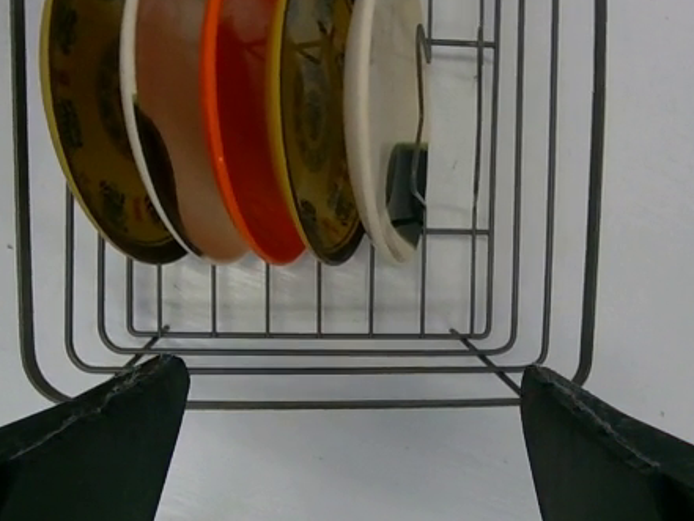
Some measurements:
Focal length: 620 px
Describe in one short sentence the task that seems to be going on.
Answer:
A gripper seems to be loading or unloading plates in a wire dish rack.
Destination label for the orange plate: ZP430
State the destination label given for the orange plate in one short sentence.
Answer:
The destination label for the orange plate is ZP430.
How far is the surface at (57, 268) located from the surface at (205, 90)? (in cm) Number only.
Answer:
19.4
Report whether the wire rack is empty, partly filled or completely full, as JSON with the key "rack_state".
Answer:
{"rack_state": "partly filled"}
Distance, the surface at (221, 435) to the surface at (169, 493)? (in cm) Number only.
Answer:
4.8
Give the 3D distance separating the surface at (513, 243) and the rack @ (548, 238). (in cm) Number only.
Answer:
2.3
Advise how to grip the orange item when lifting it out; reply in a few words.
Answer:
Gently, by its rim.
